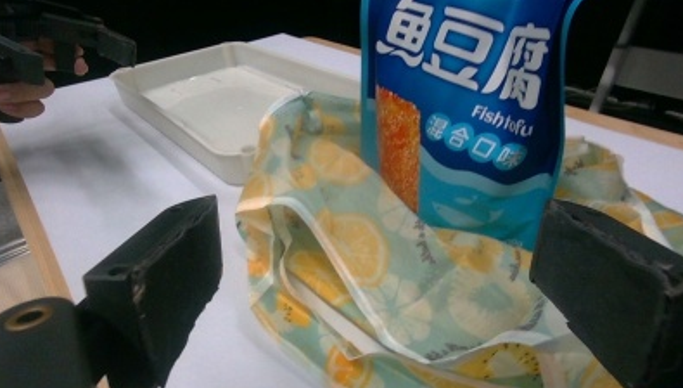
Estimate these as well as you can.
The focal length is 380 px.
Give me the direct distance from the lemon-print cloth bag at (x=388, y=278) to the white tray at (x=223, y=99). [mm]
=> 400 millimeters
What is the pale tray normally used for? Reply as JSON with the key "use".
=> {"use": "holding or carrying items"}
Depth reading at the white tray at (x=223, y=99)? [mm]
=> 514 millimeters
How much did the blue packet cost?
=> Can't tell from the photo.
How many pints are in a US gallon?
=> Eight pints
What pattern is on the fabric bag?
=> It has a print of yellow and orange citrus fruit slices on a pale green background.
